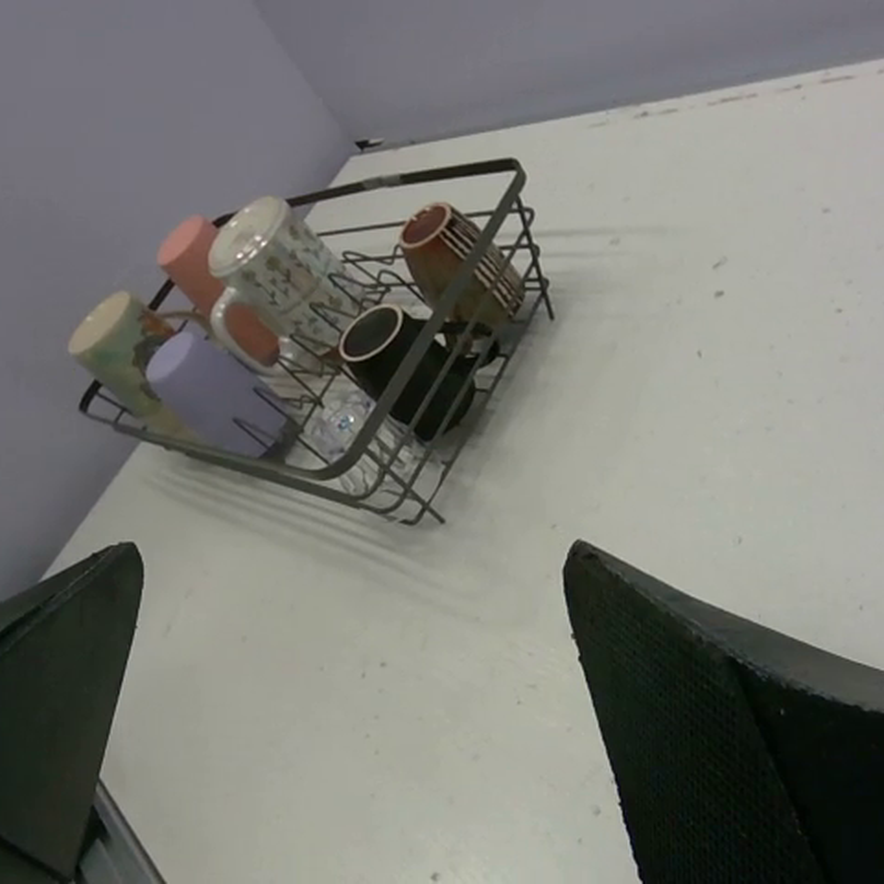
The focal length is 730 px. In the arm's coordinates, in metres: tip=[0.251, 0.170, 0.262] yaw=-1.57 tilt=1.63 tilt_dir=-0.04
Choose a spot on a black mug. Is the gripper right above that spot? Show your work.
Black mug: pixel (374, 341)
Where the gripper would land: (709, 833)
Gap right in the image ~ -0.086 m
Gap up in the image ~ 0.277 m
Image right, in the arm's axes = (cos(yaw), sin(yaw)) = (cos(-1.57), sin(-1.57)) = (0.001, -1.000)
Image up, in the arm's axes = (-sin(yaw), cos(yaw)) = (1.000, 0.001)
Move = gap right * image right + gap up * image up = -0.086 * (0.001, -1.000) + 0.277 * (1.000, 0.001) = (0.277, 0.086) m
New position = tip + move = (0.251, 0.170) + (0.277, 0.086) = (0.528, 0.256) m
Length of the move = sqrt(0.277**2 + 0.086**2) = 0.290 m
Lined up (within 0.02 m)? 0.290 >= 0.02, so no
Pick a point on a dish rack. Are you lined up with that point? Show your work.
Dish rack: pixel (404, 470)
Where the gripper would land: (709, 833)
Gap right in the image ~ -0.105 m
Gap up in the image ~ 0.220 m
Image right, in the arm's axes = (cos(yaw), sin(yaw)) = (cos(-1.57), sin(-1.57)) = (0.001, -1.000)
Image up, in the arm's axes = (-sin(yaw), cos(yaw)) = (1.000, 0.001)
Move = gap right * image right + gap up * image up = -0.105 * (0.001, -1.000) + 0.220 * (1.000, 0.001) = (0.220, 0.105) m
New position = tip + move = (0.251, 0.170) + (0.220, 0.105) = (0.471, 0.275) m
Length of the move = sqrt(0.220**2 + 0.105**2) = 0.244 m
Lined up (within 0.02 m)? 0.244 >= 0.02, so no
